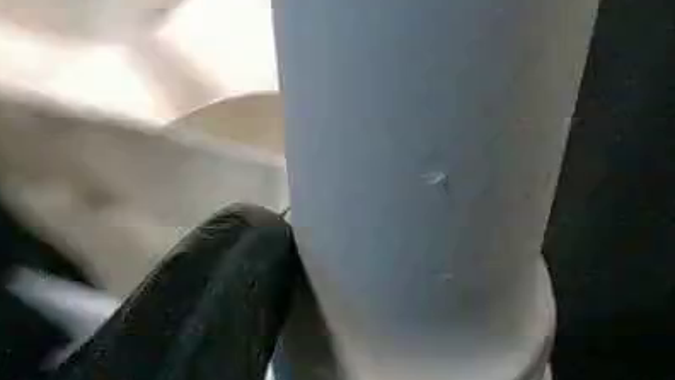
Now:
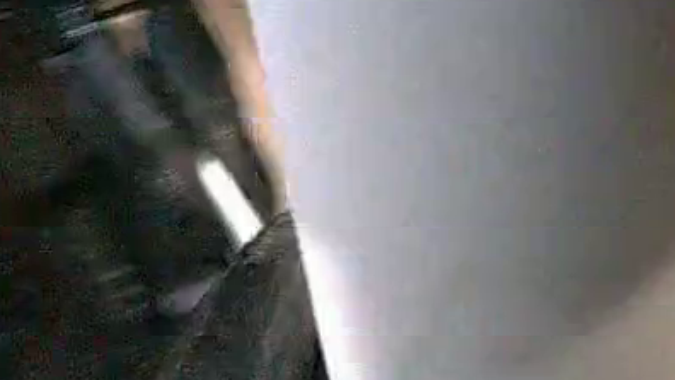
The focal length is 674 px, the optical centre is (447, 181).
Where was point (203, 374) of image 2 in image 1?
on the gripper
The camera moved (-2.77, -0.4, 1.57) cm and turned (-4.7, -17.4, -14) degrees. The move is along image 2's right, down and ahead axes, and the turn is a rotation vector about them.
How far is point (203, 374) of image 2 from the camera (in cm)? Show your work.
In image 1: it moves with the camera, so can't triangulate
Depth ≈ 7.4 cm
